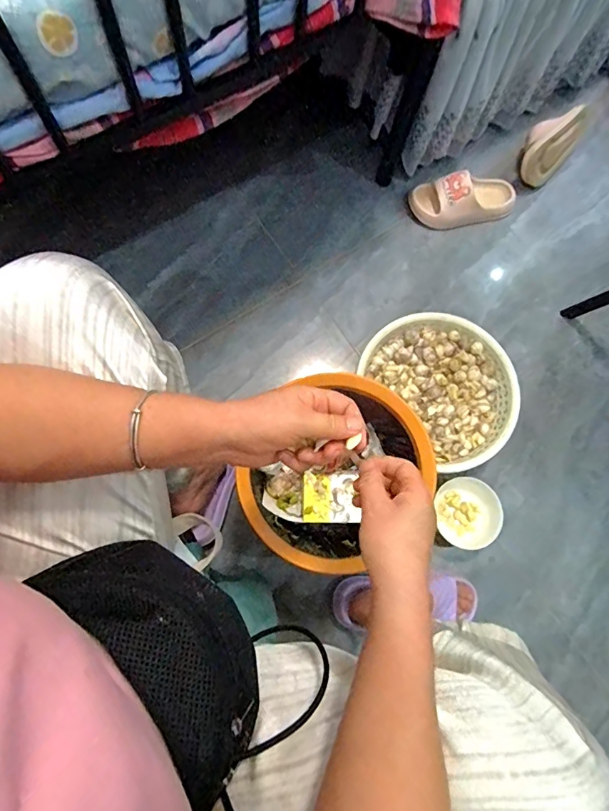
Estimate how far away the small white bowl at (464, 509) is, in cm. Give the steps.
Opposite edges: (468, 476), (468, 550)
True size parallel to the image plane ≈ 13.5 cm
Apparent size = 550 - 476 = 74 px
Focal length ≈ 450 px
Distance = focal length × true size / apparent size = 450 × 13.5 / 74 = 82.1 cm
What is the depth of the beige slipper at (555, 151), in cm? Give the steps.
Opposite edges: (584, 105), (523, 184)
True size parallel to the image plane ≈ 22.8 cm
Apparent size = √((584 - 523)² + (184 - 105)²) = 100 px
Distance = focal length × true size / apparent size = 450 × 22.8 / 100 = 102.6 cm
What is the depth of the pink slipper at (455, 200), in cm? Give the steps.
Opposite edges: (410, 208), (514, 188)
True size parallel to the image plane ≈ 23.6 cm
Apparent size = √((514 - 410)² + (208 - 188)²) = 106 px
Distance = focal length × true size / apparent size = 450 × 23.6 / 106 = 100.2 cm
